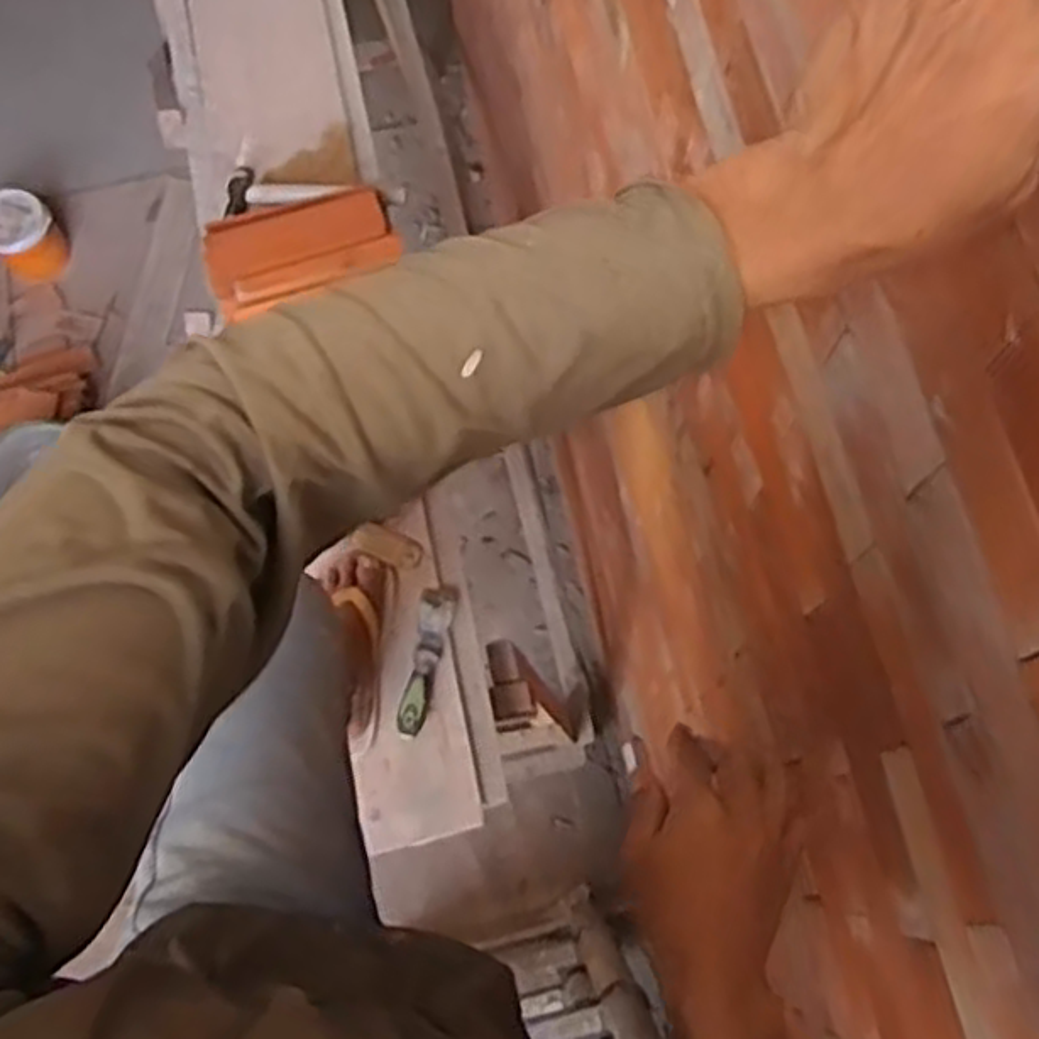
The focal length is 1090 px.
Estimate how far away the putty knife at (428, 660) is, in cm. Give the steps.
Edge pixels: (442, 585), (410, 738)
True span parallel to the image plane ≈ 19.5 cm
Span in the image = √((442 − 410)² + (738 − 585)²) = 156 px
Distance from the camera = focal length × true span / span in the image = 1090 × 19.5 / 156 = 136.2 cm
